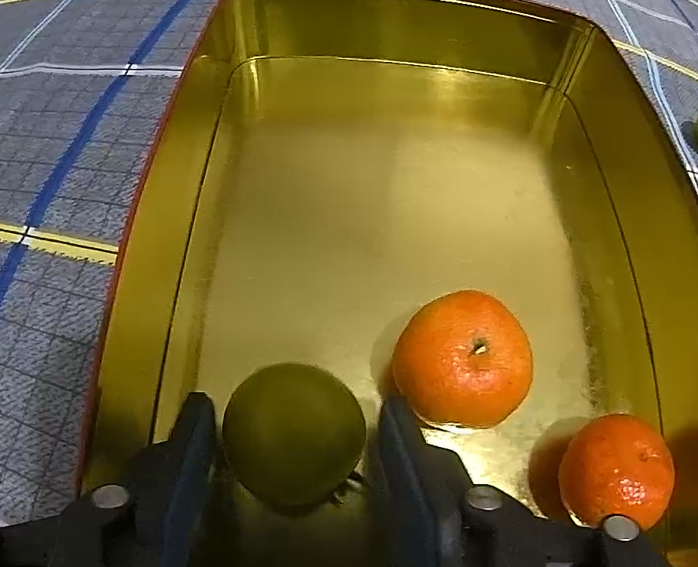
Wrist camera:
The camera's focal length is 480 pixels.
What depth does the camera see pixel (601, 315) at? [m] Just the number.
Answer:
0.163
Which one's nearer, pixel (304, 218) or pixel (154, 423)?
Answer:
pixel (154, 423)
Compare pixel (354, 551) with pixel (118, 175): which one is closer to the camera?
Answer:
pixel (354, 551)
How far is pixel (276, 73) from where the picture was taken? [m] Just the number.
Answer:
0.208
